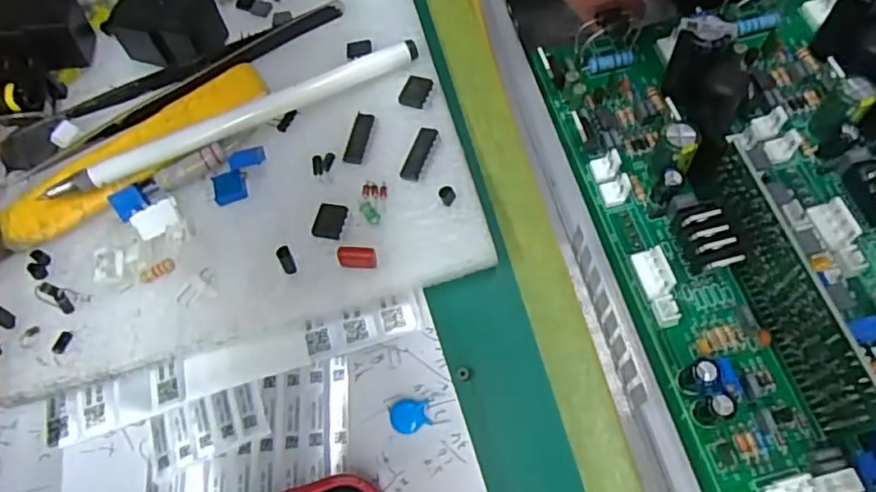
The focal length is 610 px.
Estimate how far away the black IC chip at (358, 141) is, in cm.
20.5
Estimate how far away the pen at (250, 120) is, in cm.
20.6
